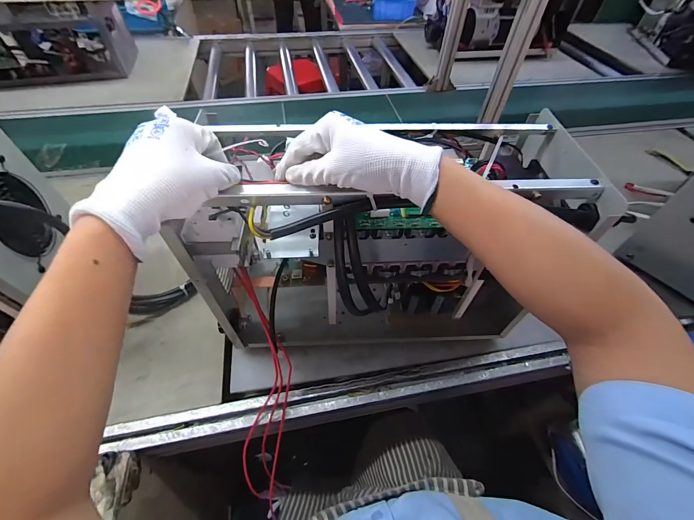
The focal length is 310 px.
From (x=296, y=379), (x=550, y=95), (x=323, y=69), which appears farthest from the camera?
(x=550, y=95)

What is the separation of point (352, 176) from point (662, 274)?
752mm

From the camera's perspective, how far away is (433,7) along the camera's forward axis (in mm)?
1548

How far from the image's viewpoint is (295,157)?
30.6 centimetres

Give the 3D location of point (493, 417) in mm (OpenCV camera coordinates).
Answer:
(560, 603, 1196)

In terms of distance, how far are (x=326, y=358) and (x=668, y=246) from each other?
691mm

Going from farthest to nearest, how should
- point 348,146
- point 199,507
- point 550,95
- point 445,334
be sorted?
point 550,95 > point 199,507 > point 445,334 > point 348,146

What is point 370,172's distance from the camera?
0.893 feet

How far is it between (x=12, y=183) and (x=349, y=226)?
464mm

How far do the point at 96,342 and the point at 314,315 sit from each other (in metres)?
0.440

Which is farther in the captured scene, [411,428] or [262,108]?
[262,108]

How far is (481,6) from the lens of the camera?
1.245m

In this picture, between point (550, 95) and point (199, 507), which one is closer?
point (199, 507)

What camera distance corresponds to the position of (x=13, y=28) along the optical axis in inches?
41.33

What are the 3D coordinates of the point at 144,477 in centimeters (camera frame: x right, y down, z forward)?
(-29.3, 31.6, 45.8)

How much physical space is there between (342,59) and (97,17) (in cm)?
109.5

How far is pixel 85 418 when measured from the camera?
0.660 ft

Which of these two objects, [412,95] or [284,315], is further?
[412,95]

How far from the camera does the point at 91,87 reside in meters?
1.093

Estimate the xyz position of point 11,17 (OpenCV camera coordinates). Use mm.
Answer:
(-1075, -780, 1022)

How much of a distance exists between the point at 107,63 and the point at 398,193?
4.807ft

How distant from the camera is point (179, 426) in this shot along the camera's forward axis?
46.3 centimetres

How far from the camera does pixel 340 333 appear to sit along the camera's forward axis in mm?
552
